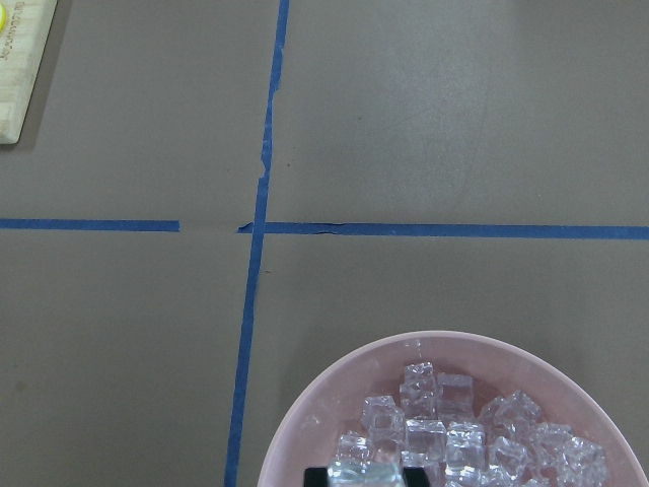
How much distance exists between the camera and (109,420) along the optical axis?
14.83 inches

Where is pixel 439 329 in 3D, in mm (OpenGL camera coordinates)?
(87, -66, -357)

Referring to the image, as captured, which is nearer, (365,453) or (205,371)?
(365,453)

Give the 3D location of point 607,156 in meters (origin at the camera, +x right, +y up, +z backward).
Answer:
(0.225, 0.068, -0.373)

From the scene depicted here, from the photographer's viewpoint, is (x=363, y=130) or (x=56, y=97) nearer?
(x=363, y=130)

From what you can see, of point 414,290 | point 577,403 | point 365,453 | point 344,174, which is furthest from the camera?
point 344,174

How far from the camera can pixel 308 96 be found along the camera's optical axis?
428mm

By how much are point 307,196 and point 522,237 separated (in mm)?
177

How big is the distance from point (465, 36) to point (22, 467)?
1.718 feet

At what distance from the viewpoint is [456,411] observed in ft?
1.011

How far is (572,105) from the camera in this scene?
1.273 feet

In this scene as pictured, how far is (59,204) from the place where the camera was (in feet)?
1.436

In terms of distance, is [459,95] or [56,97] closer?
[459,95]

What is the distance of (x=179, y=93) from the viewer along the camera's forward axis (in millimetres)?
450

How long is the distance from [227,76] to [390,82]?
0.155 meters

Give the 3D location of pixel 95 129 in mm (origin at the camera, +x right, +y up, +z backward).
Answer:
(-223, 109, -454)

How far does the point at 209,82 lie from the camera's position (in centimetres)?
44.8

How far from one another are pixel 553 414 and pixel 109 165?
1.358 feet

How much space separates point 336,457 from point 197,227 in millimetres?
220

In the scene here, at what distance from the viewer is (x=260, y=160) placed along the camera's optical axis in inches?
16.45

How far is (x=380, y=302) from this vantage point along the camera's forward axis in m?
0.369

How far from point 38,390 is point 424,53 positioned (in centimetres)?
44.3

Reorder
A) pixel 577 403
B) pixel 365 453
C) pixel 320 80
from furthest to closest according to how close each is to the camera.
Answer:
pixel 320 80 → pixel 365 453 → pixel 577 403
